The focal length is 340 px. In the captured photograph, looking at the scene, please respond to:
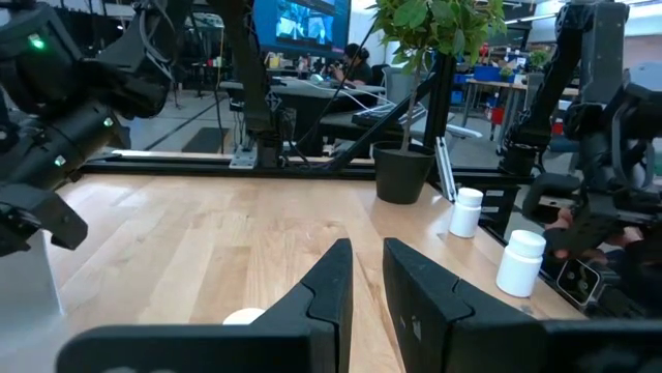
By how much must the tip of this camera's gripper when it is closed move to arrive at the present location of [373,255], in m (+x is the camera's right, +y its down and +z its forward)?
(0.046, 0.070, 0.355)

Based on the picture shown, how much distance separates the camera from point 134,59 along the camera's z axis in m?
0.349

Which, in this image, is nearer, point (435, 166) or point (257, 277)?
point (257, 277)

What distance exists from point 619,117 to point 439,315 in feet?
1.400

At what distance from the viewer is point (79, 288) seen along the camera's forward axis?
13.96 inches

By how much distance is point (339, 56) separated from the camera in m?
1.564

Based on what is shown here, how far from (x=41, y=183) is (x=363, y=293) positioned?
325mm

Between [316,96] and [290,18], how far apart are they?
13.56 inches

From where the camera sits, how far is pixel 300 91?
1187 millimetres

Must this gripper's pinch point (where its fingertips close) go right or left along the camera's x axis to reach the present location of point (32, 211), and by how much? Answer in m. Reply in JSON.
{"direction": "left", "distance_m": 0.215}

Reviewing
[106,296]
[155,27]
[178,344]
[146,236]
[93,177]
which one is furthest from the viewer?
[93,177]

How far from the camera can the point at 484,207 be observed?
798 mm

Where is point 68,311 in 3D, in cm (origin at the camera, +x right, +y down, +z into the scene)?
(-25.9, 11.8, 32.4)

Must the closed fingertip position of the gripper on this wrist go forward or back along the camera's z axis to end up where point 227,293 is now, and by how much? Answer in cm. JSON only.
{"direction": "forward", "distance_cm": 25.7}

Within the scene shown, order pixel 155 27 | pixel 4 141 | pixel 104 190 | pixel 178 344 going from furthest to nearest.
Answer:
pixel 104 190 > pixel 155 27 > pixel 4 141 > pixel 178 344

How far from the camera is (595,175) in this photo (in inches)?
14.09

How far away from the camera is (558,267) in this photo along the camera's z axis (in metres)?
0.413

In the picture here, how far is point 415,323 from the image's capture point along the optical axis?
0.075 m

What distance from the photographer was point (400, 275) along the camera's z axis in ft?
0.276

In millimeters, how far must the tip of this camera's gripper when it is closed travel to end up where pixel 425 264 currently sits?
29

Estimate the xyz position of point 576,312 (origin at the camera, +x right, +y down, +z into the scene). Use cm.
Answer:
(27.5, 13.8, 37.6)

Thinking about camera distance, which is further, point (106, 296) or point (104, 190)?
point (104, 190)

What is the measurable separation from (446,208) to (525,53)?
12.968 feet

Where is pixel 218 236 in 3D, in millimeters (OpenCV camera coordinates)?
(-165, 66, 480)

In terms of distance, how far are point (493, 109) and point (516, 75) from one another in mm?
465

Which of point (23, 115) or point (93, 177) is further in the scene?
point (93, 177)

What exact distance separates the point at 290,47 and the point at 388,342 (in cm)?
121.7
